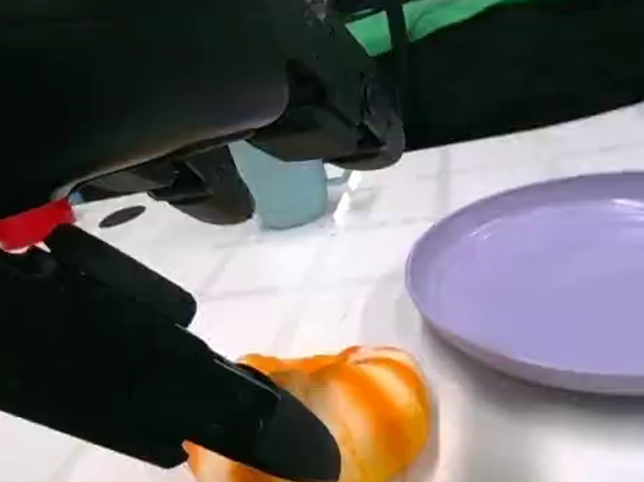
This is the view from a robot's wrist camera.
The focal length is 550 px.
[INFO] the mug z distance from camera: 0.478 m
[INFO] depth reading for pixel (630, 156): 0.438 m
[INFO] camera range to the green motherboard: not found
